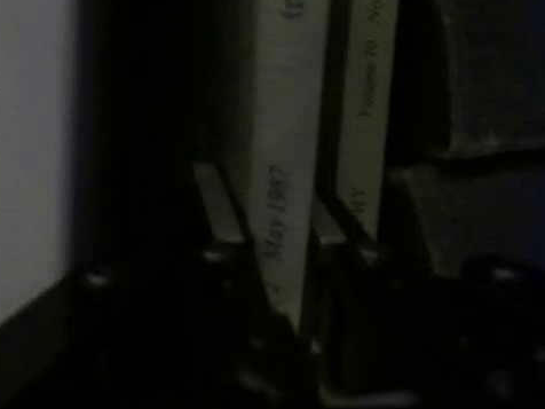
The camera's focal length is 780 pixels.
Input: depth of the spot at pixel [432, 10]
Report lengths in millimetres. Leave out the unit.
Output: 183
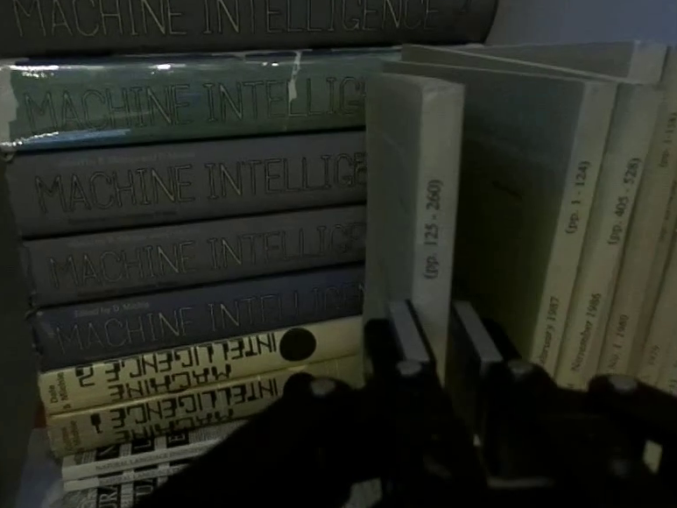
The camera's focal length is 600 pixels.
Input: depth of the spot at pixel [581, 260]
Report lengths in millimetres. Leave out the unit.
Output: 186
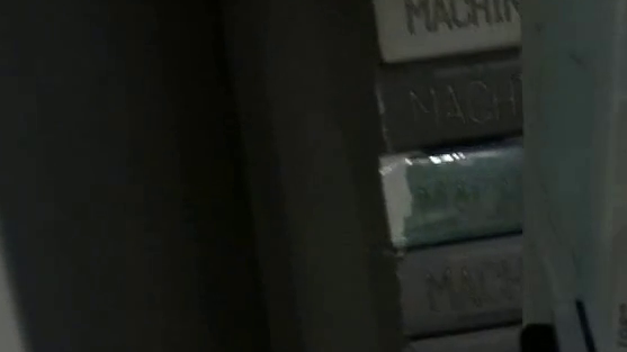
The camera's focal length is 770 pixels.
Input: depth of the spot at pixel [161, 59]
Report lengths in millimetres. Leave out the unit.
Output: 388
